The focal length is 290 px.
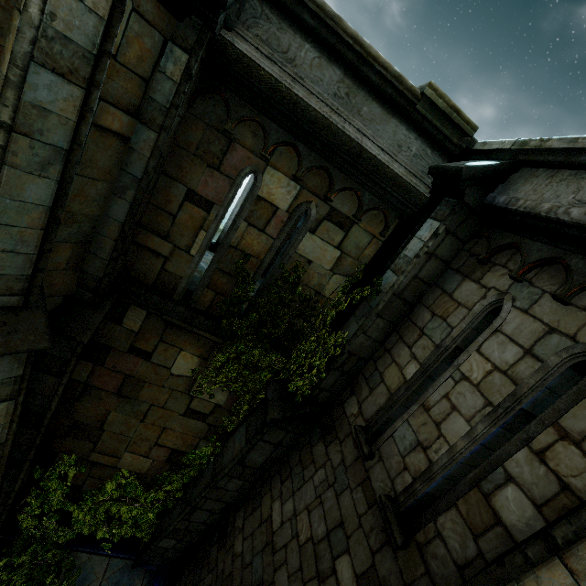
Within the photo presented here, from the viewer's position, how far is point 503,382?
286cm

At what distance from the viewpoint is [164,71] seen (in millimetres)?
3336

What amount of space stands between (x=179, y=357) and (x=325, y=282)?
2.99m

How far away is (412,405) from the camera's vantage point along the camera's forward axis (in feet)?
12.1

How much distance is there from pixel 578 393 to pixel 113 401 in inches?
257

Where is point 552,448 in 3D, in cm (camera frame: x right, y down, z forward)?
(206, 123, 232)

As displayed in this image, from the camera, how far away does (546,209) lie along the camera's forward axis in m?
3.01

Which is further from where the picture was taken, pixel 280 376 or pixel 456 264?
pixel 280 376

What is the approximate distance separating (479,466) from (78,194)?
5177 millimetres

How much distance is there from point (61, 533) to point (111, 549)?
3.66ft

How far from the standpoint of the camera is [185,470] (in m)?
6.08

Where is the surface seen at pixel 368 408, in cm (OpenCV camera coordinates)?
(109, 168, 425)

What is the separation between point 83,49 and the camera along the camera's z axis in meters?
2.53

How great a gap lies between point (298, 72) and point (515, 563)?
5.08 m

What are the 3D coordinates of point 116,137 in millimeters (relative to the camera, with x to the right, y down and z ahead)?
(-2063, -1817, 3430)

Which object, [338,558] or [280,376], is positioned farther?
[280,376]

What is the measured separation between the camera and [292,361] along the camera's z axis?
5504 millimetres

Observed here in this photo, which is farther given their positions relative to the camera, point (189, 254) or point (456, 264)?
point (189, 254)

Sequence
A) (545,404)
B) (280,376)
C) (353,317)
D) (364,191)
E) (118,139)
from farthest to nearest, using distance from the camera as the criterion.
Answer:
(280,376), (353,317), (364,191), (118,139), (545,404)

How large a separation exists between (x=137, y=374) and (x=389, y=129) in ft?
19.0

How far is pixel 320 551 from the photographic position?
147 inches

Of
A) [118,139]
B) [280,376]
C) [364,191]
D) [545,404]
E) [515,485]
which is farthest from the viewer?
[280,376]

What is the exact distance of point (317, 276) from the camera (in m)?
5.11
